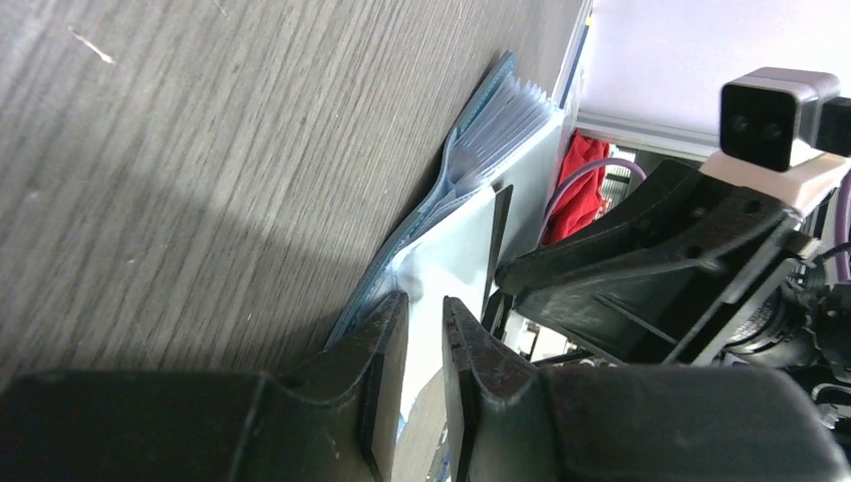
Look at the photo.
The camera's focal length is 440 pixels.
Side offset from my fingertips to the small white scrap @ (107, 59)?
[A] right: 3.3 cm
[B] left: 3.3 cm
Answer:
[B] left: 3.3 cm
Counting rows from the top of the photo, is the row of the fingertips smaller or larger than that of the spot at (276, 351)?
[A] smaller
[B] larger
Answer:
[A] smaller
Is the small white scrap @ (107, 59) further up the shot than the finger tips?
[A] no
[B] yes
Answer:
[B] yes
